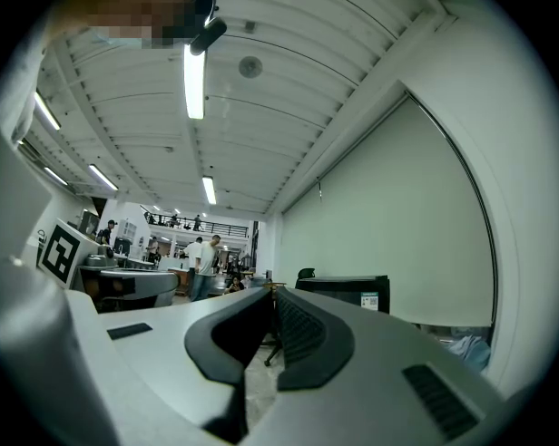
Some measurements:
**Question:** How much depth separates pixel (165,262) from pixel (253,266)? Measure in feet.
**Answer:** about 4.3 ft

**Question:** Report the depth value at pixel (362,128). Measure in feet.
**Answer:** about 4.2 ft

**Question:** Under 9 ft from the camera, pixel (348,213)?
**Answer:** yes

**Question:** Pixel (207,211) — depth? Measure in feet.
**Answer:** about 12.8 ft

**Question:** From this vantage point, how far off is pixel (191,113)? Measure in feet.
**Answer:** about 3.6 ft

